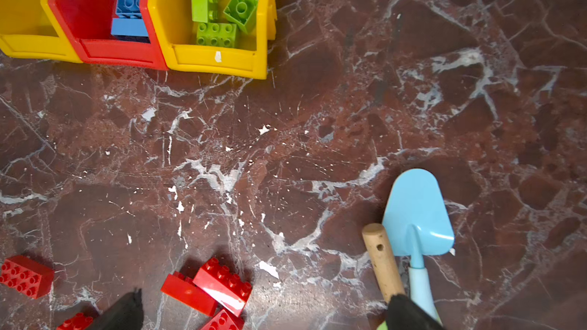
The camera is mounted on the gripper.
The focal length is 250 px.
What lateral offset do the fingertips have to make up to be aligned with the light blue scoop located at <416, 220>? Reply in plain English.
The sideways correction needed to align the end effector with the light blue scoop located at <416, 220> is 6.6 in right.

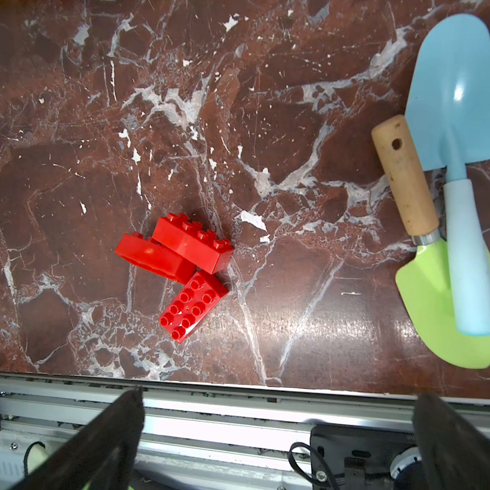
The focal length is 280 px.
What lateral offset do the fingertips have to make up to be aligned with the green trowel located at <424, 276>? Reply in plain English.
The sideways correction needed to align the end effector with the green trowel located at <424, 276> is 4.7 in right.

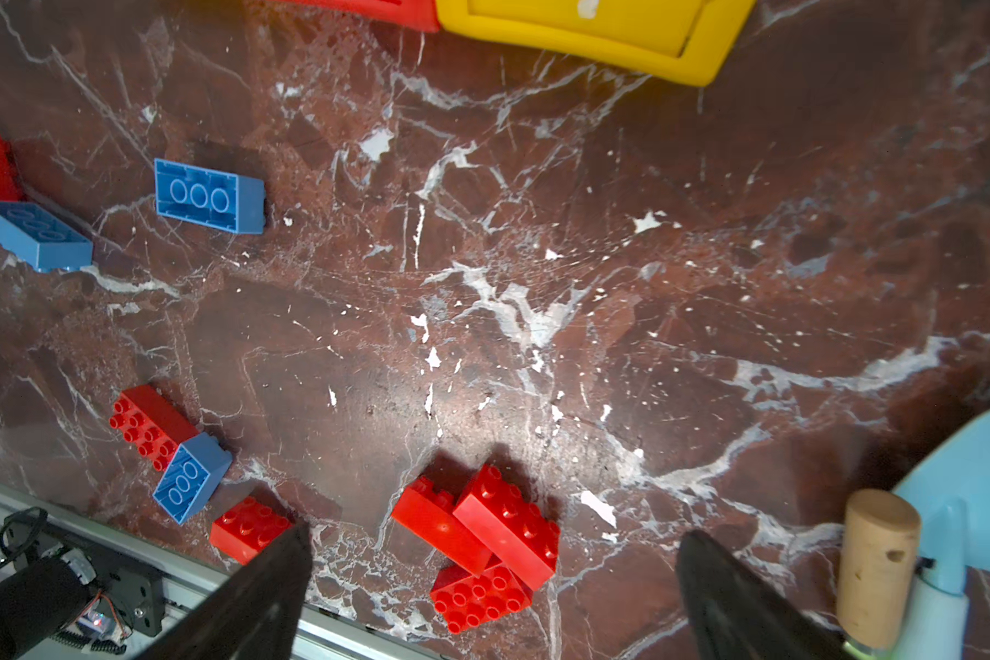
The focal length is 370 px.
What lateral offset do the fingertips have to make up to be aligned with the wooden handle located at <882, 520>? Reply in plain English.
The sideways correction needed to align the end effector with the wooden handle located at <882, 520> is 6.7 in right.

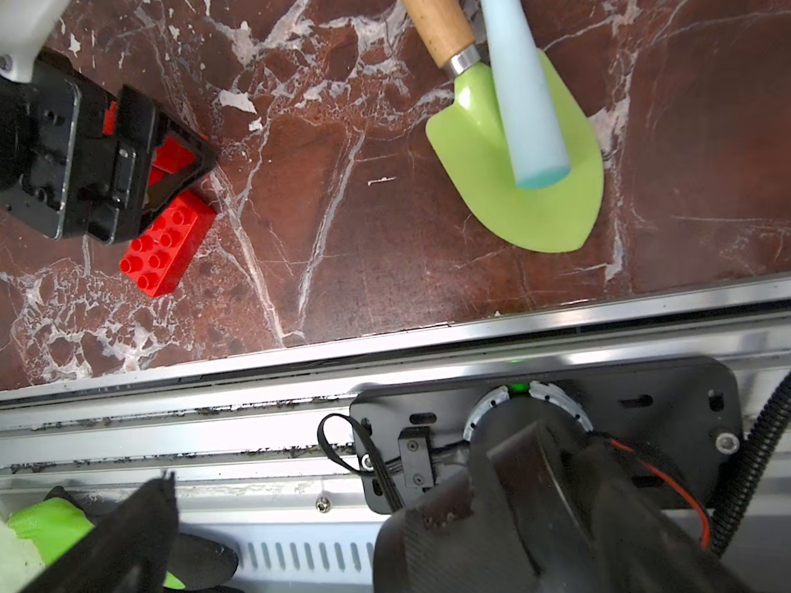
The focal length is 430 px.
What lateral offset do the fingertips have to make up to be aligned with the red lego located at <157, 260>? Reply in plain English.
The sideways correction needed to align the end effector with the red lego located at <157, 260> is 5.4 in left.

